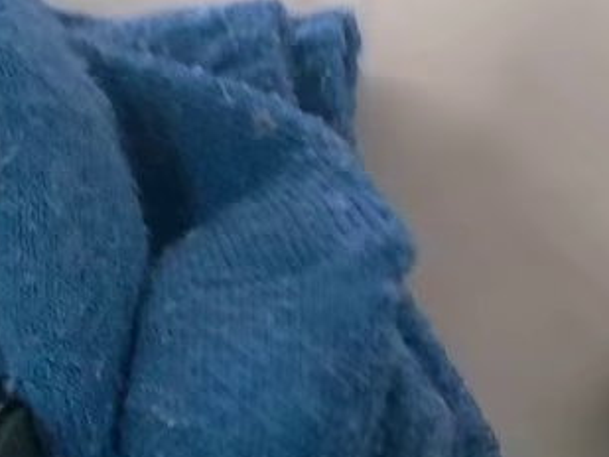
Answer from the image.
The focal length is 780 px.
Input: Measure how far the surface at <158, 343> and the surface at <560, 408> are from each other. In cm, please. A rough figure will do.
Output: 6
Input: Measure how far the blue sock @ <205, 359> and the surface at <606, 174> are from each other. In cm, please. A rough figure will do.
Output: 7
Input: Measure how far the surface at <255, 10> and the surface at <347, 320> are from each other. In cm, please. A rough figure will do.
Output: 5
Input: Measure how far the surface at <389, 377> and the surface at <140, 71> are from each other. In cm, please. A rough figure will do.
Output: 5
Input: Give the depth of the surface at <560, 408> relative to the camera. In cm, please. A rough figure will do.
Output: 10
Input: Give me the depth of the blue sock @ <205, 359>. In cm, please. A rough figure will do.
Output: 8
